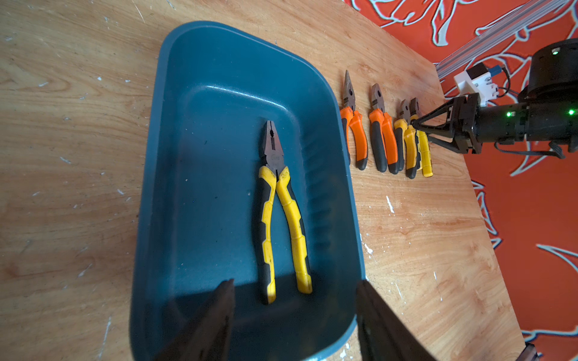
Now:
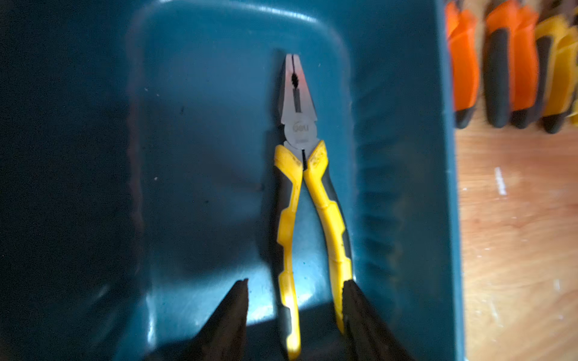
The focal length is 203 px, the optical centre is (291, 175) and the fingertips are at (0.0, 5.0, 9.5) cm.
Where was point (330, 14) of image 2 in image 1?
[288, 104]
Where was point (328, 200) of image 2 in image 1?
[290, 199]
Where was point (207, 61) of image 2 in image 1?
[222, 119]
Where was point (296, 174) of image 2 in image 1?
[273, 182]
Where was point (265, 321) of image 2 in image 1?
[250, 283]
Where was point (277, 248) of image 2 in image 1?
[261, 225]
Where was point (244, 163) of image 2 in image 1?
[240, 177]
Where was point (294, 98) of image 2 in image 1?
[271, 142]
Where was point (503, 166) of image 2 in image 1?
[390, 195]
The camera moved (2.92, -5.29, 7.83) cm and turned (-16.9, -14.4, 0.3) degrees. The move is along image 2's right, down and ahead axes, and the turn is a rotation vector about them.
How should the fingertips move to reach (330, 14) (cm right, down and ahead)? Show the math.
Match in image 1: (288, 104)
Lens distortion: small
Corrected for the turn = (288, 104) rotated by (16.9, 14.4, -0.3) degrees = (344, 22)
Shift in x = 344 - 330 = 14 px
Pixels from centre = 344 - 291 = 53 px
Depth = (focal length * move right - pixels from centre * move ahead) / shift = (203 * 2.92 - 53 * 7.83) / 14 = (592.76 - 414.99) / 14 = 177.77 / 14 = 12.7 cm
Right of the camera ~ 2.4 cm
Down from the camera ~ -9.4 cm
From the fingertips = (right, down, depth) - fingertips = (2.4, -9.4, 12.7) - (0.0, 5.0, 9.5) = (2.4, -14.4, 3.2) cm
Would closing now pinch that exact spot? no
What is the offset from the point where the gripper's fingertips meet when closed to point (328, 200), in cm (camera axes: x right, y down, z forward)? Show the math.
Match in image 1: (290, 199)
Lens distortion: small
Corrected for the turn = (290, 199) rotated by (16.9, 14.4, -0.3) degrees = (343, 138)
Shift in y = 138 - 200 = -62 px
Pixels from centre = 138 - 175 = -37 px
Depth = (focal length * move down - pixels from centre * move ahead) / shift = (203 * (-5.29) - (-37) * 7.83) / (-62) = (-1073.87 - (-289.71)) / (-62) = -784.16 / (-62) = 12.6 cm
Right of the camera = (x - centre x) * depth / focal length = (328 - 291) * 12.6 / 203 = 2.3 cm
Down from the camera = (y - centre y) * depth / focal length = (200 - 175) * 12.6 / 203 = 1.6 cm
From the fingertips = (right, down, depth) - fingertips = (2.3, 1.6, 12.6) - (0.0, 5.0, 9.5) = (2.3, -3.4, 3.1) cm
Would closing now pinch that exact spot? no
